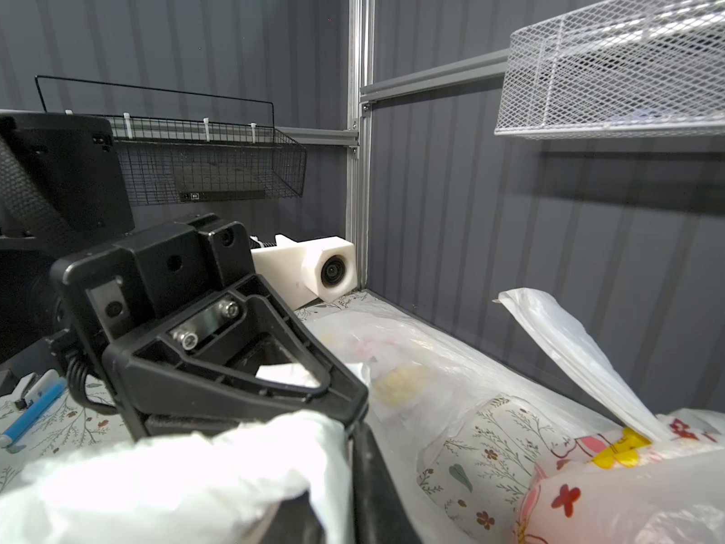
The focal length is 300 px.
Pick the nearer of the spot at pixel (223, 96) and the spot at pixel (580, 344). the spot at pixel (580, 344)
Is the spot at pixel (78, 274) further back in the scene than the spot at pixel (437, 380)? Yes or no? no
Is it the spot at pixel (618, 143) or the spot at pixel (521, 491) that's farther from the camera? the spot at pixel (618, 143)
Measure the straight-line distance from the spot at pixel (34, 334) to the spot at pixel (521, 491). 441 mm
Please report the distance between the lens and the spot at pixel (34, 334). 142 mm
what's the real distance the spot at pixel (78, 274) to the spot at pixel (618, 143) 539 mm
